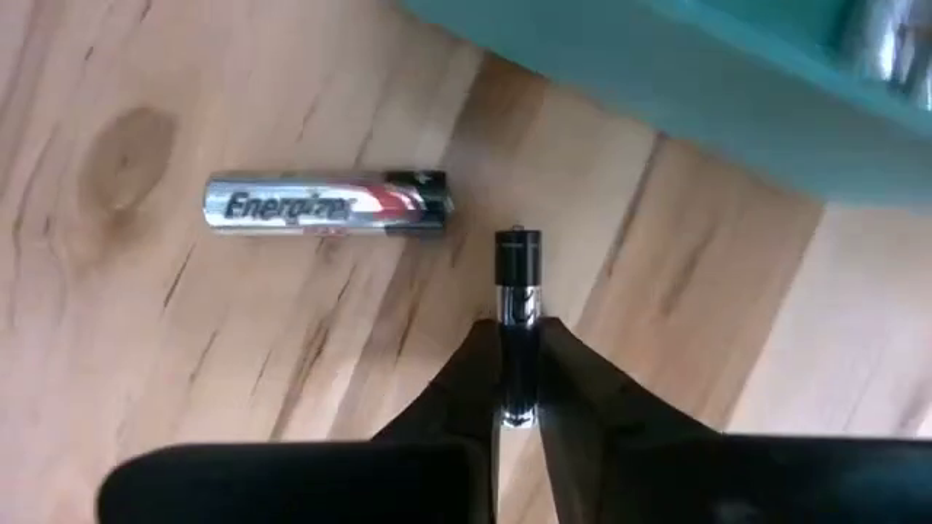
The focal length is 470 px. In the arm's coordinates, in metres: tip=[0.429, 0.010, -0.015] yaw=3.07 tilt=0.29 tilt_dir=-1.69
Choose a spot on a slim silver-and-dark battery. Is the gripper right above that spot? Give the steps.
Slim silver-and-dark battery: pixel (517, 313)
Spot straight below the gripper: (518, 345)
Gap right in the picture ≈ -0.002 m
Gap up in the picture ≈ 0.010 m
Picture right, in the arm's axes = (cos(yaw), sin(yaw)) = (cos(3.07), sin(3.07)) = (-0.997, 0.072)
Picture up, in the arm's axes = (-sin(yaw), cos(yaw)) = (-0.072, -0.997)
Move = gap right × picture right + gap up × picture up = -0.002 × (-0.997, 0.072) + 0.010 × (-0.072, -0.997) = (0.001, -0.010) m
Goal = tip + move = (0.429, 0.010) + (0.001, -0.010) = (0.430, 0.000) m
Distance to move = √(0.001² + (-0.010)²) = 0.010 m
Lined up (within 0.02 m)? 0.010 < 0.02, so yes
